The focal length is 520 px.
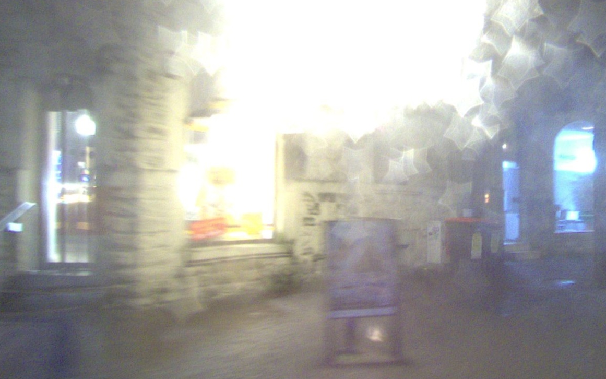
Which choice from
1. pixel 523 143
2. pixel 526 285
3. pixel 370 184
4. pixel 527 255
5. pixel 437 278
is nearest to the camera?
pixel 526 285

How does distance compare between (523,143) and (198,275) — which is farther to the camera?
(523,143)

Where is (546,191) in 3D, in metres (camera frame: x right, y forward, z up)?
(6.44, 13.16, -0.06)

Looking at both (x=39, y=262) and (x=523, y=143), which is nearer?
(x=39, y=262)

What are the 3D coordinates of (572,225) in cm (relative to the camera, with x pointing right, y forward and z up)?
(872, 1596, -110)

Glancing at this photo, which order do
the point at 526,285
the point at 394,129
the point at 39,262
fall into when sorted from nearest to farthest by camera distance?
1. the point at 39,262
2. the point at 526,285
3. the point at 394,129

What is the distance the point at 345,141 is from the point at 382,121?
1366 millimetres

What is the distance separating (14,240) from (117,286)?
4.99ft

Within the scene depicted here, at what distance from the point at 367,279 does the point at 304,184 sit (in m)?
1.90

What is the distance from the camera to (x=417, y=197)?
10281 millimetres

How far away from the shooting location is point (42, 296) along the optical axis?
6.35m

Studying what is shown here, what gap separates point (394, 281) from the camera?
337 inches

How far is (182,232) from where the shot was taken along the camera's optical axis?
22.4 ft

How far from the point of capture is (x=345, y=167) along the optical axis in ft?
29.8

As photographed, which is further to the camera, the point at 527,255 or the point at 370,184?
the point at 527,255

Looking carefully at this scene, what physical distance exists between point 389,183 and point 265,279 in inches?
128

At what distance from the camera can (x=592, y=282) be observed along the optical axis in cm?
851

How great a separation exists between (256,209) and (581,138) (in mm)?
12965

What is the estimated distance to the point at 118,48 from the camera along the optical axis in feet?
5.79

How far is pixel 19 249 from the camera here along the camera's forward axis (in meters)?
6.86

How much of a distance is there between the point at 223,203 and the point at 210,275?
105cm

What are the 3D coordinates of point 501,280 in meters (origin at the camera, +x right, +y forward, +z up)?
(3.54, 8.90, -1.55)

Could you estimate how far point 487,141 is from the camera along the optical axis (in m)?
12.1
